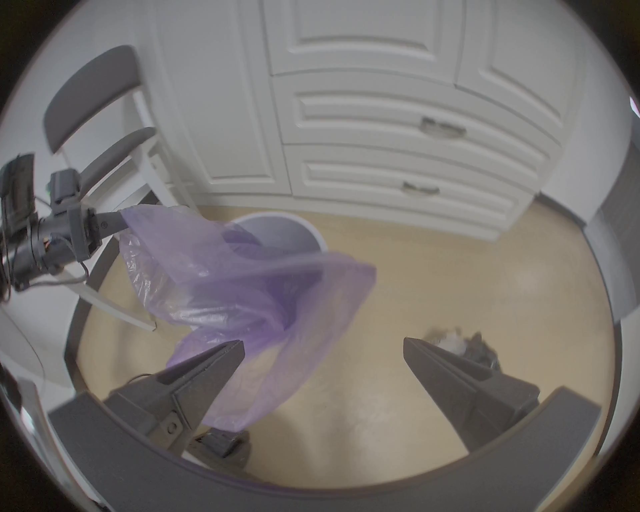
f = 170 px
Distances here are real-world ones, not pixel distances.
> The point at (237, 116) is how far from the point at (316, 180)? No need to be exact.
0.30 m.
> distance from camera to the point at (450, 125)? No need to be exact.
0.27 m.
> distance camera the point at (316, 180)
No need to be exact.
0.51 m.
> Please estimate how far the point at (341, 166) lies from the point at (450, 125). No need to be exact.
0.29 m.
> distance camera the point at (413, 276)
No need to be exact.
0.46 m.
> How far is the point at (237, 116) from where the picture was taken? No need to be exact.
0.36 m.
